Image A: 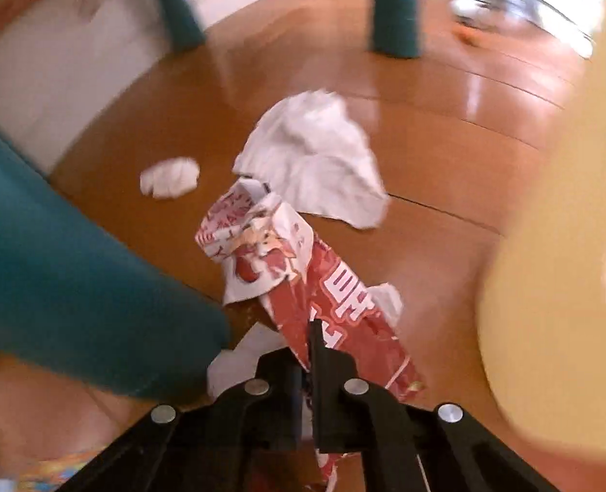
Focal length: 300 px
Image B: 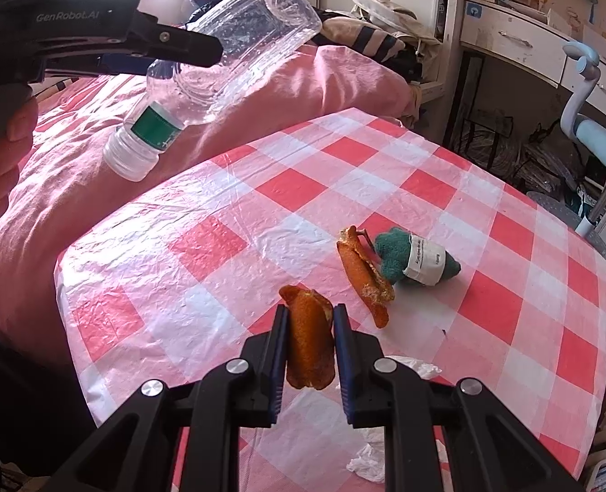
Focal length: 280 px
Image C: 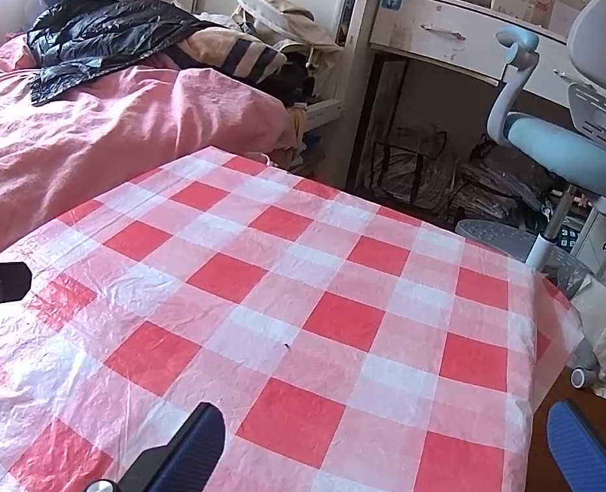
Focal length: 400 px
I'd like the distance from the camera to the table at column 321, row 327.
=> 32.3cm.
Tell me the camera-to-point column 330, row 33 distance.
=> 111.9cm.
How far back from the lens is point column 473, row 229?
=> 104.3cm.
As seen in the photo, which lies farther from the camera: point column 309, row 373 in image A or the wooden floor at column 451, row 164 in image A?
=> The wooden floor at column 451, row 164 in image A.
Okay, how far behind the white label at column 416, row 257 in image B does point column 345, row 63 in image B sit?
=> 31.7cm.
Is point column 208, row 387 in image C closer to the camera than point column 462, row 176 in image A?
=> No.
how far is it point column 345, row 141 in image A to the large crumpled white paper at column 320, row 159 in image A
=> 2.8cm.
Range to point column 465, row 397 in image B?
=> 5.8cm.
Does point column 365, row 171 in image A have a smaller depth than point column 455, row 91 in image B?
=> Yes.
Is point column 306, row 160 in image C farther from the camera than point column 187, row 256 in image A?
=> Yes.
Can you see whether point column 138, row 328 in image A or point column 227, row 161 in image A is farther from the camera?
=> Point column 227, row 161 in image A.
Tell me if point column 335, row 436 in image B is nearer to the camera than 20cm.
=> Yes.
